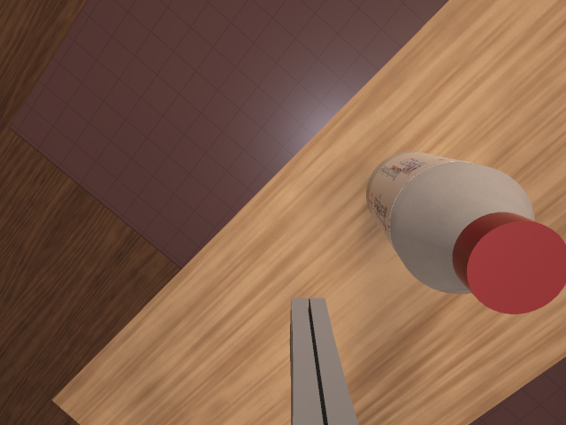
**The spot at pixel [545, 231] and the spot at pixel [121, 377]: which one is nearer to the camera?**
the spot at pixel [545, 231]

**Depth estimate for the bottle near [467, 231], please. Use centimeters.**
approx. 12.4 centimetres

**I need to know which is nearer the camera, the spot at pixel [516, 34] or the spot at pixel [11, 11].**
the spot at pixel [516, 34]

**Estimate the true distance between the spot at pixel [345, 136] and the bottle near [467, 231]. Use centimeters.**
approx. 14.0 centimetres

